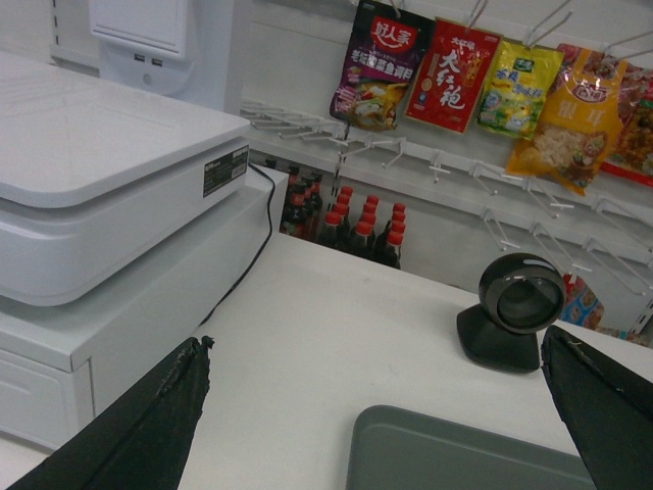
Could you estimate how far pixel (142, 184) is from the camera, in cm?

29.2 centimeters.

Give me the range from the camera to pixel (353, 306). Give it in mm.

570 millimeters.

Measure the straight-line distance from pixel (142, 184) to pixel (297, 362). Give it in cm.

24.6 centimeters.

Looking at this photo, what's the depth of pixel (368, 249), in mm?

973 millimeters.

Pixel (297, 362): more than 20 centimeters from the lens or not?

Yep.

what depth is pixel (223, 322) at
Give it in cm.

47.7 centimeters.

